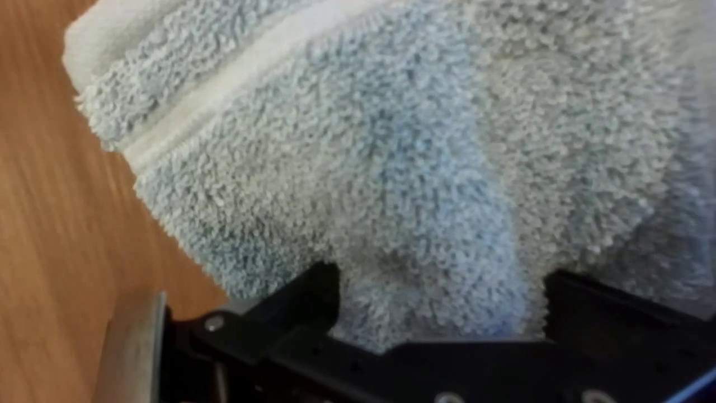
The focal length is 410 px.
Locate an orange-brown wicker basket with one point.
No orange-brown wicker basket in this image.
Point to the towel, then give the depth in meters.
(x=363, y=140), 0.107 m
